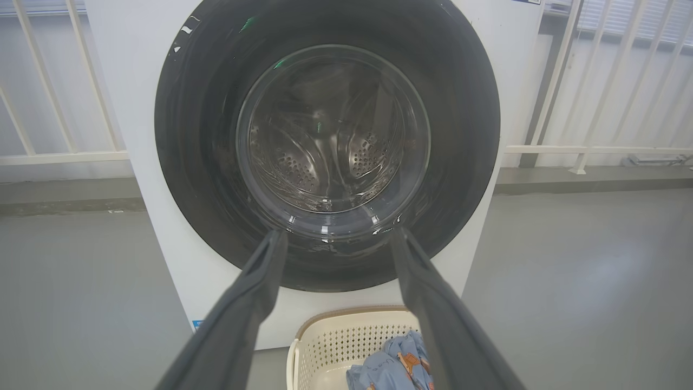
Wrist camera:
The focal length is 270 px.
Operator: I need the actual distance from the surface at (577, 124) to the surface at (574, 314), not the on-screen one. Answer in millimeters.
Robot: ~1029 mm.
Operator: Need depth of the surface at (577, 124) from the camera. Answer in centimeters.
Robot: ~126.8 cm.
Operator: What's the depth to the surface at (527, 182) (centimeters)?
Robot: ~135.0 cm.
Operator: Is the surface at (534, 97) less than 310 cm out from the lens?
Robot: Yes.
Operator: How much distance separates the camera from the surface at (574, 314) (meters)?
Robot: ~0.678 m.
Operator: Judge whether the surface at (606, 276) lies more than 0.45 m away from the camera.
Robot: Yes.
